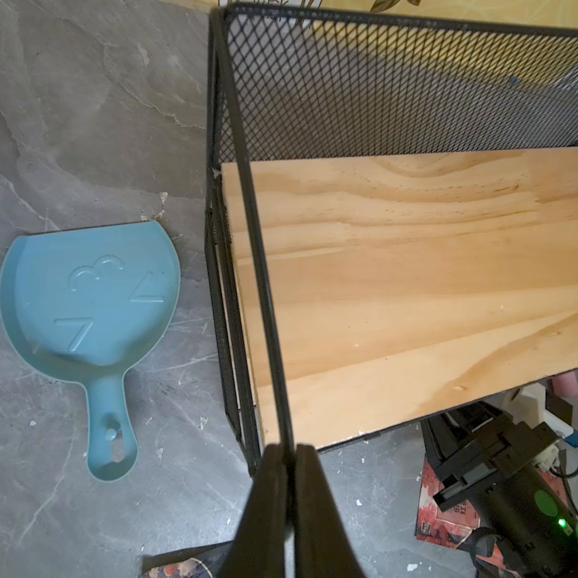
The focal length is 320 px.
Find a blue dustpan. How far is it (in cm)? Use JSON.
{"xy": [87, 283], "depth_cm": 29.6}
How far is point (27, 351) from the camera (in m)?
0.271
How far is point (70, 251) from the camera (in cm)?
29.6
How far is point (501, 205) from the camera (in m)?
0.222
